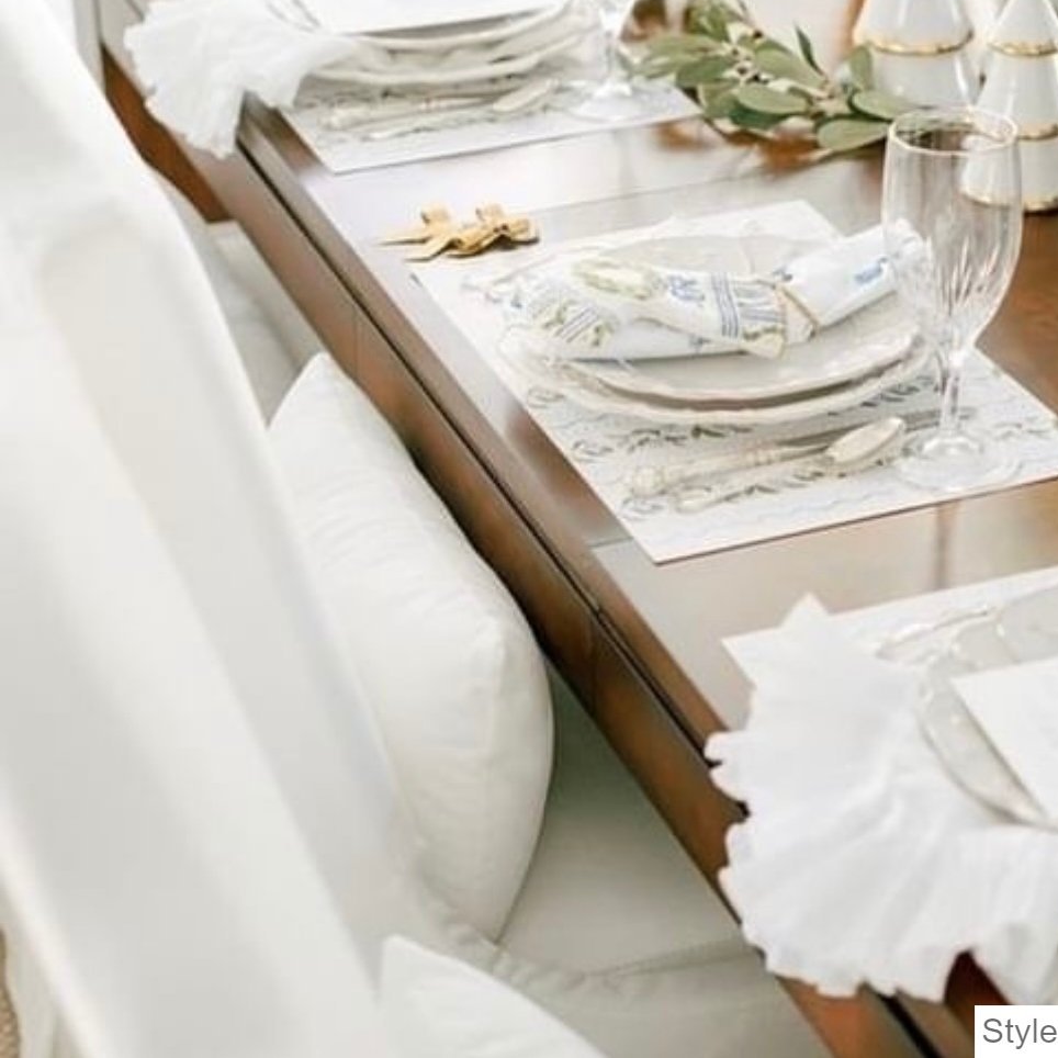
I want the depth gap: how far behind the white ruffled napkin at pixel column 881, row 834 is the white dinner plate at pixel column 712, row 416 (m)? No need to be exact. Reply in plain English.
0.5 metres behind.
Which of the two, the stacked white plate at pixel column 739, row 374 or the greenery garland at pixel column 800, row 81, is further from the camera? Reply in plain English.
It's the greenery garland.
Give an estimate of the distance between the stacked white plate at pixel column 739, row 374 and the greenery garland at pixel column 800, row 81. Give it in m. No need to be exact. Reply in plain English.
They're about 0.5 metres apart.
From this vantage point, how far off is the white sofa cushion at pixel column 423, row 645 (m)? No need to be exact. Reply in plain English.
2.8 metres, roughly.
What depth would a depth sensor at the camera report for the white floral paper placemat at pixel column 681, row 446 (m)? No need to be exact. Reply in plain English.
Roughly 2.9 metres from the viewpoint.
Between pixel column 426, row 135 and pixel column 115, row 603, which is at greater depth? Reply in plain English.
My answer is pixel column 426, row 135.
how far is the white dinner plate at pixel column 712, row 416 from the white ruffled napkin at pixel column 881, row 834 in real life
Give it in m. No need to be exact. Reply in plain English.
Around 0.5 metres.
How far does the camera sit from pixel column 177, row 266 (m)? No need to be exact. Reply in plain English.
The camera is 2.6 metres from pixel column 177, row 266.
